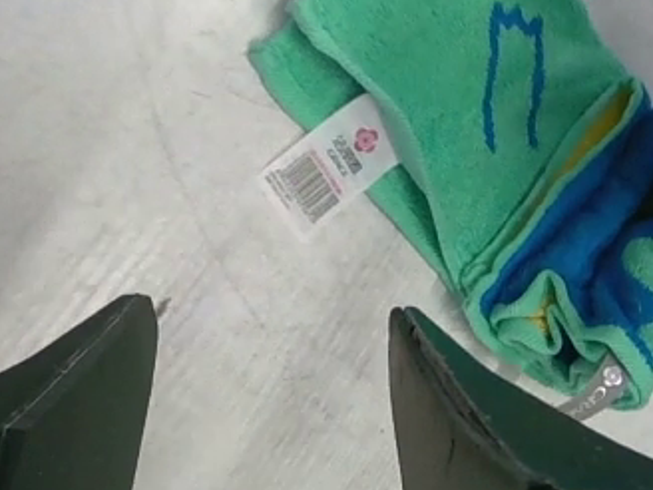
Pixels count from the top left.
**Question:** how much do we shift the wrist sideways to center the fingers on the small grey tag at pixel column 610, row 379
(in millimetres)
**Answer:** 118 millimetres to the right.

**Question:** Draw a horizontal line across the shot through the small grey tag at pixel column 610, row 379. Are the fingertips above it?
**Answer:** Yes.

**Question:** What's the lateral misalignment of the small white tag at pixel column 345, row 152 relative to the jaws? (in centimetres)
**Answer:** 2.1 centimetres to the right, more or less.

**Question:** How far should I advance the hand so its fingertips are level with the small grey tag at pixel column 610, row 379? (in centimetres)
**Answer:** Approximately 5.6 centimetres.

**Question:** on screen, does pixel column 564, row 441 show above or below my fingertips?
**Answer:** In the shot, pixel column 564, row 441 is below the fingertips.

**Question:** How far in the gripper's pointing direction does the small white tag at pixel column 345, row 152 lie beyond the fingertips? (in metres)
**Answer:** 0.118 metres forward.

